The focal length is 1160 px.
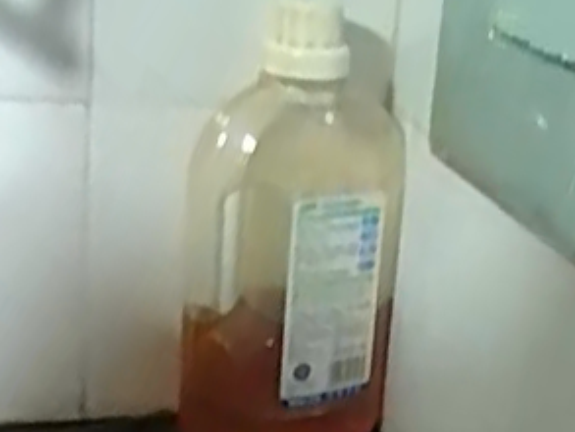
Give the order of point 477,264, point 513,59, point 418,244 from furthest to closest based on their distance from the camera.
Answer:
point 418,244 → point 477,264 → point 513,59

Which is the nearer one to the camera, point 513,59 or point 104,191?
point 513,59

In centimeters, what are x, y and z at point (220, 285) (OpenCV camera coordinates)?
(-3.6, 3.8, 64.2)

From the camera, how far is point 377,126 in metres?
0.61

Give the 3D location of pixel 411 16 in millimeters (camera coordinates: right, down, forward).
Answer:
(70, -114, 660)

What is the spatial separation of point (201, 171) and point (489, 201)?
172 millimetres

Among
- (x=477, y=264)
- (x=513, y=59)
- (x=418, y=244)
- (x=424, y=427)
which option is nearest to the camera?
(x=513, y=59)

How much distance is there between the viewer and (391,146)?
0.61 m

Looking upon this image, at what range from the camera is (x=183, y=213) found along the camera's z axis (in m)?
0.64

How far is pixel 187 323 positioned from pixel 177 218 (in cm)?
5.7

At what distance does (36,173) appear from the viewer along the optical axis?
2.053 feet

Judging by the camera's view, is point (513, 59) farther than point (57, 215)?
No

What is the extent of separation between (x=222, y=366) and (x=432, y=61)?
7.80 inches

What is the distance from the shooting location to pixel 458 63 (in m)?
0.58

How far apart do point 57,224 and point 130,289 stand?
0.185ft

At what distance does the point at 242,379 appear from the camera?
62.0 centimetres

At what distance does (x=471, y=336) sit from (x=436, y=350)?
0.06 metres

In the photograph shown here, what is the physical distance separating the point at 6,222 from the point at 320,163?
0.17m

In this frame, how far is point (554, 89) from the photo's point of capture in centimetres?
44.9

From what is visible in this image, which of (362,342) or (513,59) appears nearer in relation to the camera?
(513,59)

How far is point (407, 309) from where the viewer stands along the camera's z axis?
0.68 metres

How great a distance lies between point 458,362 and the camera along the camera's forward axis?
644 mm

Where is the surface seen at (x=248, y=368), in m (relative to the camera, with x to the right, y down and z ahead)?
(-0.021, 0.080, 0.616)
